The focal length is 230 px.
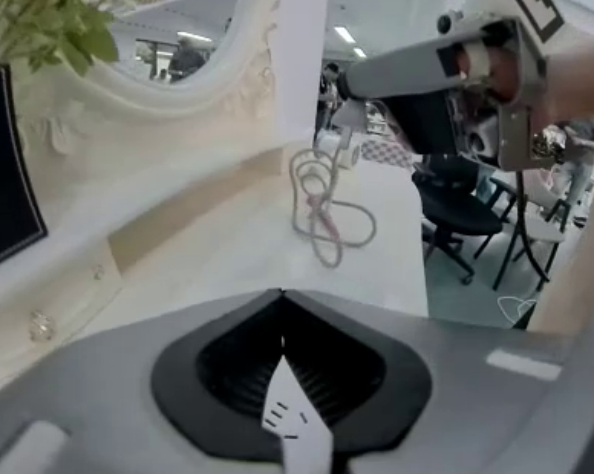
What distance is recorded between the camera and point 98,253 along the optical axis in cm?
17.6

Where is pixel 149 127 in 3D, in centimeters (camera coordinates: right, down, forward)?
(-21.7, -15.0, 27.1)

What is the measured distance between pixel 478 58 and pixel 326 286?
0.256 metres

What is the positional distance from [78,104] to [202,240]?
235 millimetres

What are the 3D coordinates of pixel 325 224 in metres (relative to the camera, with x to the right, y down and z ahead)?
(0.046, -0.020, 0.375)

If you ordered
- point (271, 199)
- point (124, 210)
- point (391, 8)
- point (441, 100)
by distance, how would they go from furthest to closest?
point (391, 8), point (271, 199), point (124, 210), point (441, 100)

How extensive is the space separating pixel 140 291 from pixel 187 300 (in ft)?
0.180

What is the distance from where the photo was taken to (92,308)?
0.180 metres

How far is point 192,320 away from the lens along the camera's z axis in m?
0.080

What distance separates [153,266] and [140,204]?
9.2 centimetres

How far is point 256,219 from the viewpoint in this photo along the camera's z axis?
366 millimetres

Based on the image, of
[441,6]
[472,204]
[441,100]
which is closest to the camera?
[441,100]

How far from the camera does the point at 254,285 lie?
0.261 m

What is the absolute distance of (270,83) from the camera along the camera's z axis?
51.4 centimetres

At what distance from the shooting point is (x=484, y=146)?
142 mm

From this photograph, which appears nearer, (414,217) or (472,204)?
(414,217)

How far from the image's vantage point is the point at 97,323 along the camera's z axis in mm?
182

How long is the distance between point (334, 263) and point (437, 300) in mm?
1286

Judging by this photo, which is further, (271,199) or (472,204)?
(472,204)

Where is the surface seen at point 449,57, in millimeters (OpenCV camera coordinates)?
(102, -109, 104)

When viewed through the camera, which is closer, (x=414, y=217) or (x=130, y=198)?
(x=130, y=198)

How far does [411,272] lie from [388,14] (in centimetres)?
462.5

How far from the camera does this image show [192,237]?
0.308m
